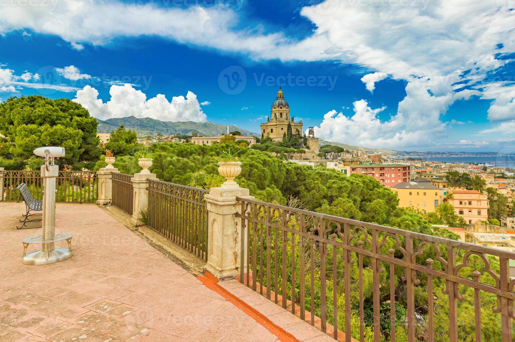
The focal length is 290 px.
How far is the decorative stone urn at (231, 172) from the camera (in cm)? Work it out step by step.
Edge pixels: (229, 161), (229, 187)
Actual size ≈ 30.7 cm
Size in the image = 187 − 161 = 26 px
Distance = focal length × actual size / size in the image = 290 × 30.7 / 26 = 342.4 cm
